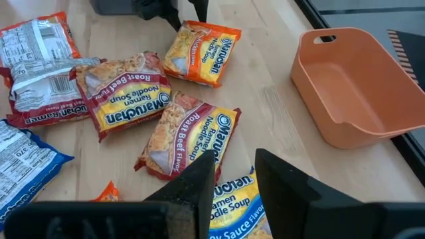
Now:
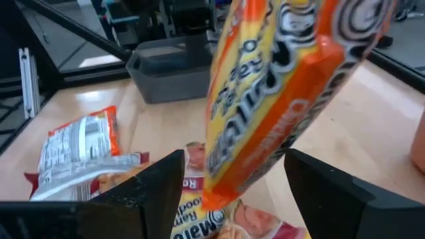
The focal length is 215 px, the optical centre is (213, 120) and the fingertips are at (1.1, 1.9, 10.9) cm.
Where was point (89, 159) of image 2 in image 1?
[53, 59]
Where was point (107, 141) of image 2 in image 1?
[66, 45]
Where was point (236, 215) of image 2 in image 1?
[176, 98]
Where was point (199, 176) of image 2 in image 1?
[153, 73]
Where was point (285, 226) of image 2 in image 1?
[205, 104]
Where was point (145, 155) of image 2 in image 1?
[103, 60]
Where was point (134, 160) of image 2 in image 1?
[96, 63]
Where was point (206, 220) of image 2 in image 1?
[157, 99]
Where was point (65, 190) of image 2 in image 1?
[44, 80]
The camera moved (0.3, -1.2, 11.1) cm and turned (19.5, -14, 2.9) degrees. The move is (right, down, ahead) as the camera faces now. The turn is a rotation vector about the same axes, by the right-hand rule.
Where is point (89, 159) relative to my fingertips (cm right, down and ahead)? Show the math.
Same point in image 1: (53, 59)
Lens distortion: small
Corrected for the turn = (53, 59) rotated by (-19.5, 14, -2.9) degrees = (126, 143)
Disparity in x = 126 - 89 = 37 px
Pixels from centre = 126 - 213 = -87 px
Depth = (focal length * move right - pixels from centre * move ahead) / disparity = (215 * 0.3 - (-87) * 11.1) / 37 = (64.5 - (-965.7)) / 37 = 1030.2 / 37 = 27.8 cm
Right of the camera: about -16.2 cm
Down from the camera: about 5.0 cm
From the fingertips = (right, down, depth) - fingertips = (-16.2, 5.0, 27.8) - (1.1, 1.9, 10.9) = (-17.3, 3.1, 16.9) cm
Is that point where the fingertips would close? no
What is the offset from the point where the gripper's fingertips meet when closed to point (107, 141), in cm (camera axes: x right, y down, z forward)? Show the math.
Same point in image 1: (66, 45)
Lens distortion: small
Corrected for the turn = (66, 45) rotated by (-19.5, 14, -2.9) degrees = (137, 130)
Disparity in x = 137 - 107 = 30 px
Pixels from centre = 137 - 213 = -76 px
Depth = (focal length * move right - pixels from centre * move ahead) / disparity = (215 * 0.3 - (-76) * 11.1) / 30 = (64.5 - (-843.6)) / 30 = 908.1 / 30 = 30.3 cm
Right of the camera: about -15.1 cm
Down from the camera: about 3.0 cm
From the fingertips = (right, down, depth) - fingertips = (-15.1, 3.0, 30.3) - (1.1, 1.9, 10.9) = (-16.2, 1.1, 19.4) cm
Is that point where the fingertips would close? no
